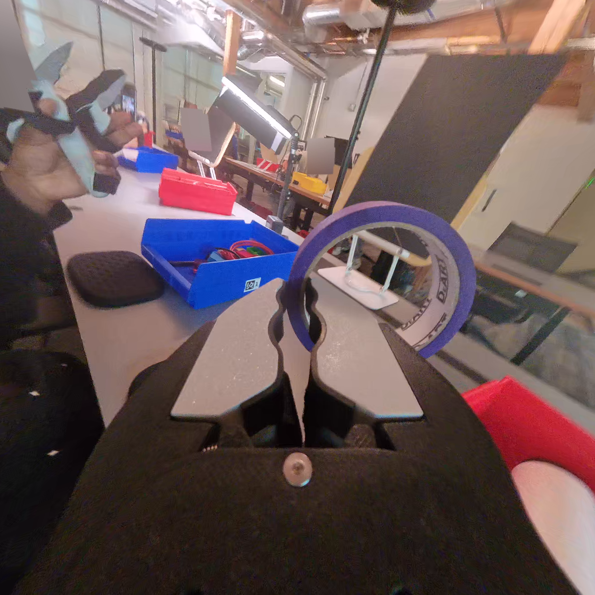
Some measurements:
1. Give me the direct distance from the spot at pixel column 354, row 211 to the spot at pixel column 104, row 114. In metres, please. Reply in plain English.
Straight-line distance, the spot at pixel column 354, row 211 to the spot at pixel column 104, row 114: 0.393 m.
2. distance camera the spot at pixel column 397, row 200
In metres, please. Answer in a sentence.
In camera coordinates, the spot at pixel column 397, row 200 has a depth of 0.633 m.
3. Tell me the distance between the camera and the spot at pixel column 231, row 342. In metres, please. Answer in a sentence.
In camera coordinates, the spot at pixel column 231, row 342 has a depth of 0.086 m.
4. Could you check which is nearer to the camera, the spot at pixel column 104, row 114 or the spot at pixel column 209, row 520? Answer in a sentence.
Comparing how far the spot at pixel column 104, row 114 and the spot at pixel column 209, row 520 are from the camera, the nearer is the spot at pixel column 209, row 520.
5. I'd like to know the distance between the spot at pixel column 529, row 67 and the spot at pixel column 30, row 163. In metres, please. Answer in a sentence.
The real-world distance between the spot at pixel column 529, row 67 and the spot at pixel column 30, row 163 is approximately 0.852 m.
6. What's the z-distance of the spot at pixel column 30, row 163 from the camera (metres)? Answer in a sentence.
Along the camera's viewing axis, the spot at pixel column 30, row 163 is 0.292 m out.
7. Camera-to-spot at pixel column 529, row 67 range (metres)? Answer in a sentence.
Relative to the camera, the spot at pixel column 529, row 67 sits at a depth of 0.495 m.
